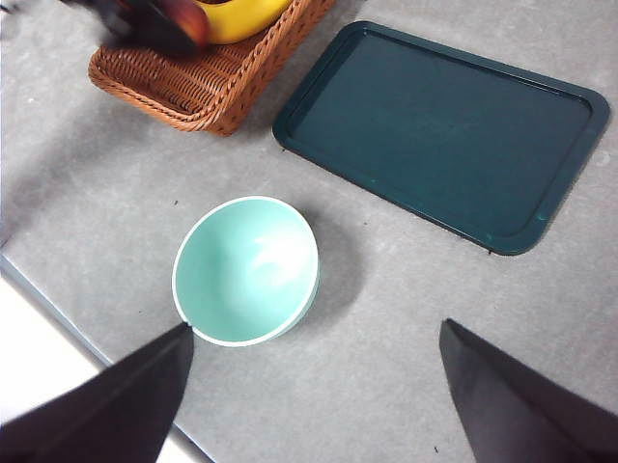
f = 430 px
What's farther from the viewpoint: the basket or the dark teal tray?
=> The basket
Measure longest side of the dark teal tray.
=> ~27 centimetres
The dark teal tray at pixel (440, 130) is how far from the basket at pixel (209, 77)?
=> ~26 centimetres
